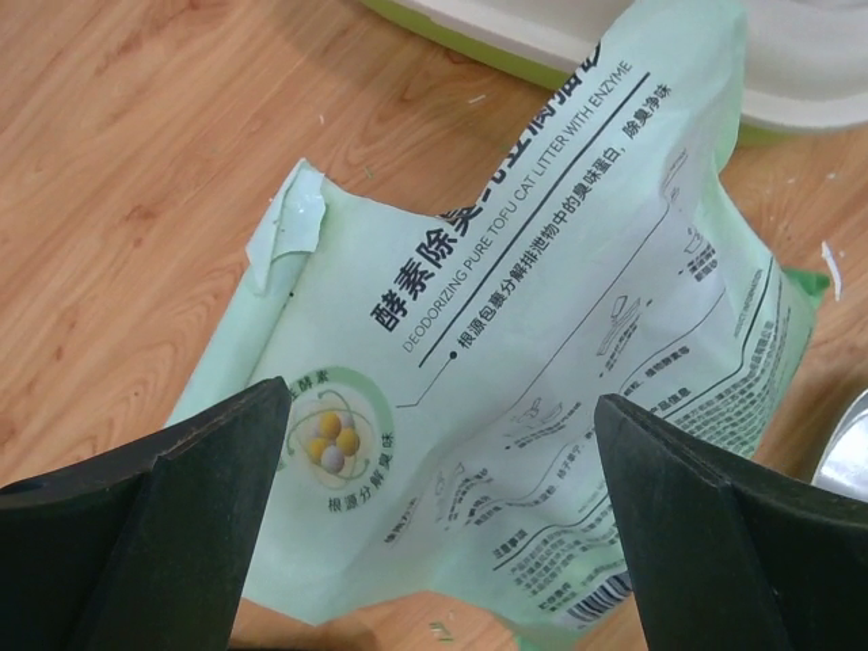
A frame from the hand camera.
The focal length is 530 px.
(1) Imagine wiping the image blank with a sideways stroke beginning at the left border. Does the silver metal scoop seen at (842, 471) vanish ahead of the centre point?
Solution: No
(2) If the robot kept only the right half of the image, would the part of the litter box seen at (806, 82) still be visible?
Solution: Yes
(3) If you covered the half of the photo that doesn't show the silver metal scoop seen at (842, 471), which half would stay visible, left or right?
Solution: Right
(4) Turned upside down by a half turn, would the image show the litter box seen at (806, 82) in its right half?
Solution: No
